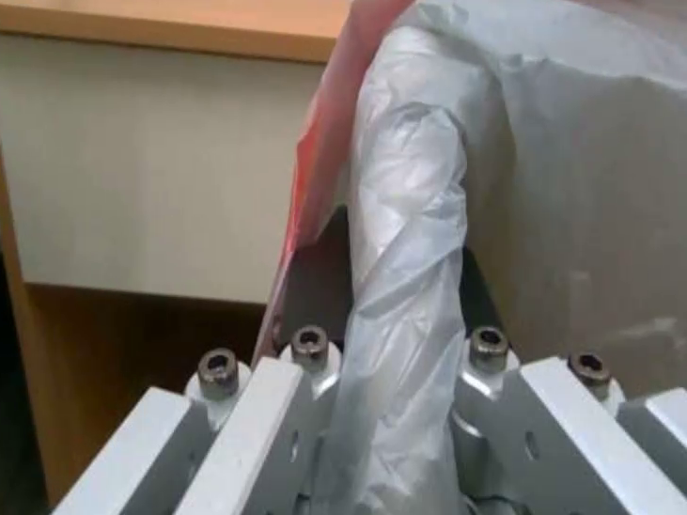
Of pixel <129, 375> and pixel <38, 128>, the shallower in depth is pixel <38, 128>.
Pixel <181, 199> has a depth from the camera of 33.1 centimeters.
Between pixel <7, 157> and pixel <77, 360>, the greater distance from the camera belongs to pixel <77, 360>.
Out of pixel <111, 210> and pixel <80, 48>, closest to the camera is pixel <80, 48>.
Measured in 3D, the distance from pixel <77, 360> to pixel <7, 157> is 17.0 centimeters.
